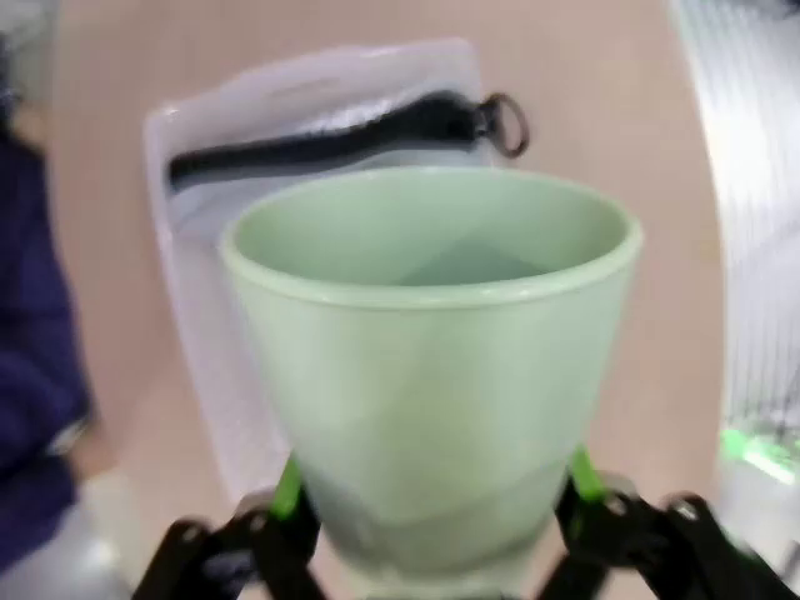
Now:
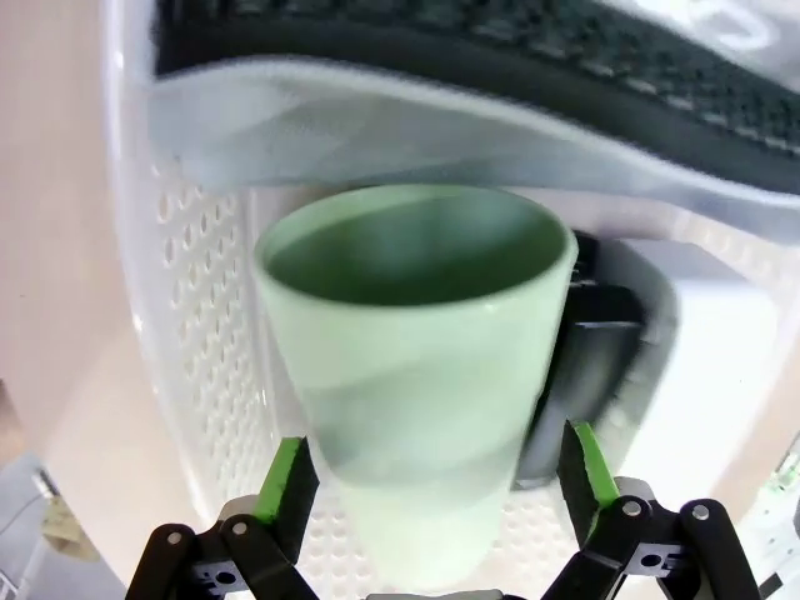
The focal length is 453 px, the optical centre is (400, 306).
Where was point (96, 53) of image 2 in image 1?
[148, 205]
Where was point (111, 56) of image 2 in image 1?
[155, 206]
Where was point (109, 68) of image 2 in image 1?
[155, 212]
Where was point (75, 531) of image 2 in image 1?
out of view
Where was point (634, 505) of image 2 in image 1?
on the gripper
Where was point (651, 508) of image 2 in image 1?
on the gripper
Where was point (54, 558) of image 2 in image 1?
out of view
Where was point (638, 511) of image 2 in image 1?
on the gripper
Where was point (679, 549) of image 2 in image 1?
on the gripper
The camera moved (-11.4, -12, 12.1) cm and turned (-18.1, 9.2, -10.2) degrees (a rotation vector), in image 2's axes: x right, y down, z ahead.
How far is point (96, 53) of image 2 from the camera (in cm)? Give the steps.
Match in image 1: (148, 205)
Lens distortion: too large to triangulate
Estimated depth ≈ 13.6 cm
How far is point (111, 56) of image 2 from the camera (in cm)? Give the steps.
Match in image 1: (155, 206)
Lens distortion: too large to triangulate
Estimated depth ≈ 13.8 cm
